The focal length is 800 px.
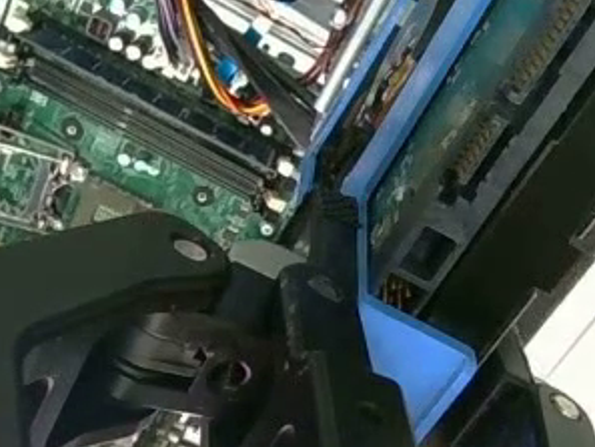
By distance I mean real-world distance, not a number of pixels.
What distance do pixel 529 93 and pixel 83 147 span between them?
350 mm

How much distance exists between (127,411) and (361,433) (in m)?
0.04

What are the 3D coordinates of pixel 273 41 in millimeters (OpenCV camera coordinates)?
(-10, -78, 358)

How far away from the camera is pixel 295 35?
355 millimetres

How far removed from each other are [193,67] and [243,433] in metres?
0.30

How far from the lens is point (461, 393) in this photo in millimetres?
127

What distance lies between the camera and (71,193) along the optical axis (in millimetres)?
444

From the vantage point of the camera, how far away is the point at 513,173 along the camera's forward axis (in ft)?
0.39

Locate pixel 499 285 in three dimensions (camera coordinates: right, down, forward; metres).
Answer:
(0.032, 0.010, 0.124)

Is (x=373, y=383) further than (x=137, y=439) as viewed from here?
No

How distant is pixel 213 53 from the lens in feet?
1.20

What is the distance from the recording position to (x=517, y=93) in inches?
4.59

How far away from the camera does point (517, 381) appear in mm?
123

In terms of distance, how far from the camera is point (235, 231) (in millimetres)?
445

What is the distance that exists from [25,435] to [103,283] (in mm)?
27

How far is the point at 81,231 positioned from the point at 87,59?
32.0 centimetres

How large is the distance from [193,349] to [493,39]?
0.221ft

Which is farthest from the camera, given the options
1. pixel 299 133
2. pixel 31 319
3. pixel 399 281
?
pixel 299 133

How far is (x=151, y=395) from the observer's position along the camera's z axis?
0.353 ft

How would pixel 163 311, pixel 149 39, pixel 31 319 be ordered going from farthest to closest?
pixel 149 39
pixel 163 311
pixel 31 319

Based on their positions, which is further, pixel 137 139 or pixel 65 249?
pixel 137 139

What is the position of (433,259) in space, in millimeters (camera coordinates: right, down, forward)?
(22, 6, 127)

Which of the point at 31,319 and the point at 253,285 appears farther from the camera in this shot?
the point at 253,285
